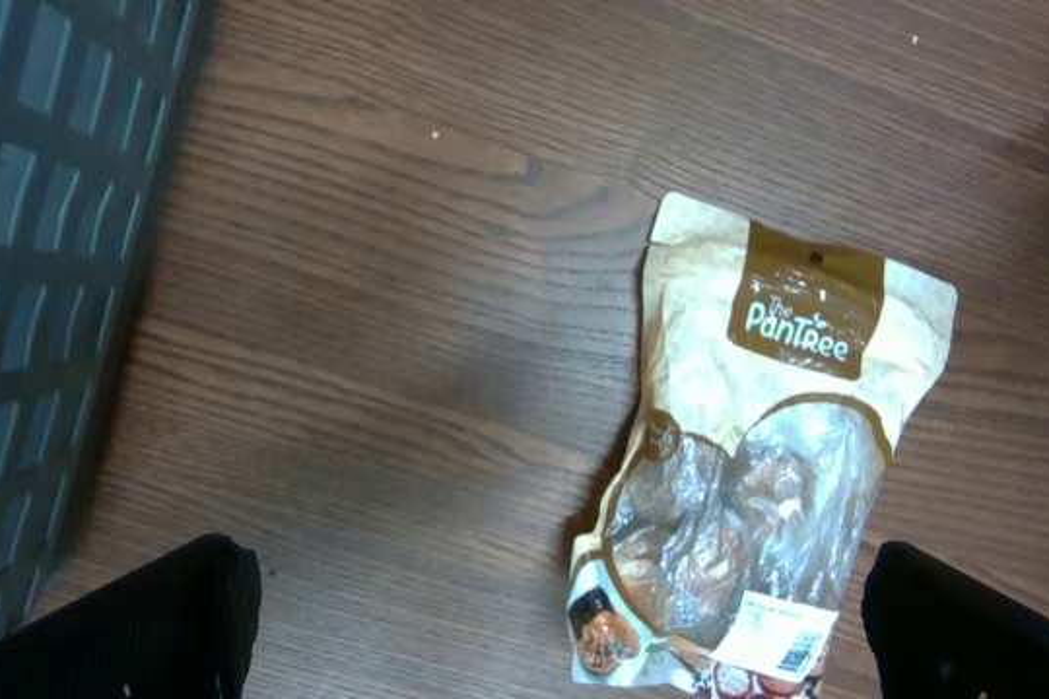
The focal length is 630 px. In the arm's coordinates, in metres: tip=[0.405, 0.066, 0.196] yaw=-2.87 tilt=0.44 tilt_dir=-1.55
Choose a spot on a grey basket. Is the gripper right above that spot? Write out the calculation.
Grey basket: at (61, 76)
Spot straight below the gripper: (494, 408)
Error right in the image ≈ -0.125 m
Error up in the image ≈ 0.106 m
Image right, in the arm's axes = (cos(yaw), sin(yaw)) = (cos(-2.87), sin(-2.87)) = (-0.963, -0.268)
Image up, in the arm's axes = (-sin(yaw), cos(yaw)) = (0.268, -0.963)
Move = error right × image right + error up × image up = -0.125 × (-0.963, -0.268) + 0.106 × (0.268, -0.963) = (0.149, -0.069) m
New position = tip + move = (0.405, 0.066) + (0.149, -0.069) = (0.554, -0.003) m
Length of the move = √(0.149² + (-0.069)²) = 0.164 m
Lined up (within 0.02 m)? 0.164 ≥ 0.02, so no
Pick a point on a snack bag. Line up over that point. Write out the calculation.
Snack bag: at (799, 329)
Spot straight below the gripper: (494, 408)
Error right in the image ≈ 0.137 m
Error up in the image ≈ 0.039 m
Image right, in the arm's axes = (cos(yaw), sin(yaw)) = (cos(-2.87), sin(-2.87)) = (-0.963, -0.268)
Image up, in the arm's axes = (-sin(yaw), cos(yaw)) = (0.268, -0.963)
Move = error right × image right + error up × image up = 0.137 × (-0.963, -0.268) + 0.039 × (0.268, -0.963) = (-0.121, -0.074) m
New position = tip + move = (0.405, 0.066) + (-0.121, -0.074) = (0.284, -0.008) m
Length of the move = √((-0.121)² + (-0.074)²) = 0.142 m
Lined up before moving (within 0.02 m)? 0.142 ≥ 0.02, so no
